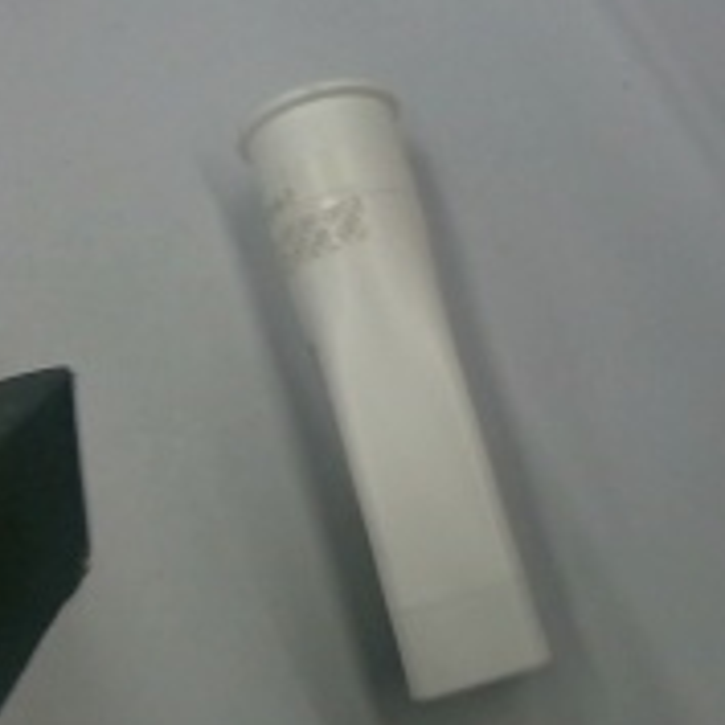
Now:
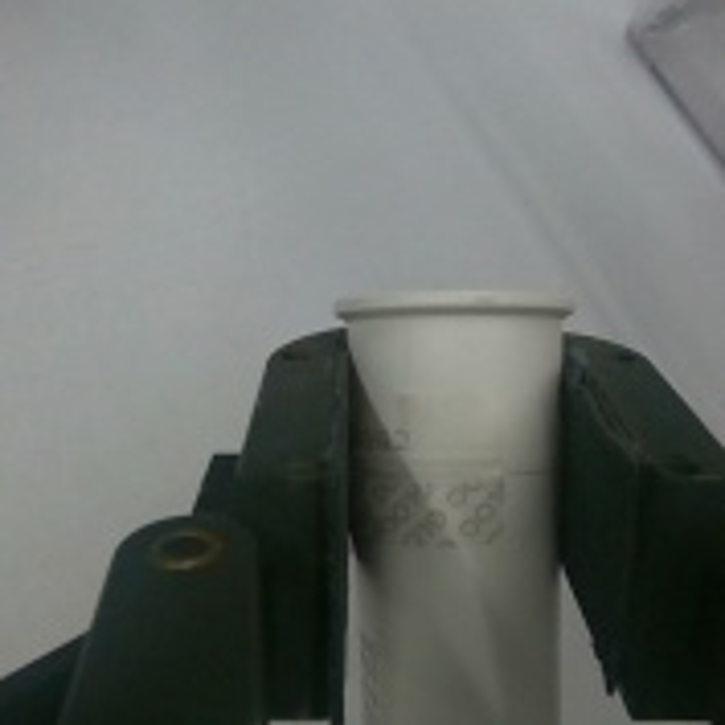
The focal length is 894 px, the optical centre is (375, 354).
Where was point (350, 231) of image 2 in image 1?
[397, 7]
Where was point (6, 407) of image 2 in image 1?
[39, 194]
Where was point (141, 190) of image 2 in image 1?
out of view
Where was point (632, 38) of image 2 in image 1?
out of view
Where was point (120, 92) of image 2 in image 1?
out of view
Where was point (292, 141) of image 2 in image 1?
out of view
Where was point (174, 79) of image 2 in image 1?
out of view
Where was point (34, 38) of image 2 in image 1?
out of view
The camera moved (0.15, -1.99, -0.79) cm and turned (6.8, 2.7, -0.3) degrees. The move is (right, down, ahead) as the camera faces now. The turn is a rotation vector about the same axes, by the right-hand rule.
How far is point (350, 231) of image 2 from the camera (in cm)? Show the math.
Match in image 1: (397, 7)
Lens distortion: small
Without the rotation = (397, 7) rotated by (-6.8, -2.7, 0.3) degrees = (356, 124)
Parallax in y = 124 - 231 = -107 px
Pixels from centre = 124 - 354 = -230 px
Depth = (focal length * move down - pixels from centre * move ahead) / parallax = (894 * (-1.99) - (-230) * (-0.79)) / (-107) = (-1779.06 - 181.7) / (-107) = -1960.76 / (-107) = 18.3 cm
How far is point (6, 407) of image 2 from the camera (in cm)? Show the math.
Match in image 1: (39, 194)
Lens distortion: small
Without the rotation = (39, 194) rotated by (-6.8, -2.7, 0.3) degrees = (-4, 298)
Parallax in y = 298 - 407 = -109 px
Pixels from centre = 298 - 354 = -56 px
Depth = (focal length * move down - pixels from centre * move ahead) / parallax = (894 * (-1.99) - (-56) * (-0.79)) / (-109) = (-1779.06 - 44.24) / (-109) = -1823.3 / (-109) = 16.7 cm
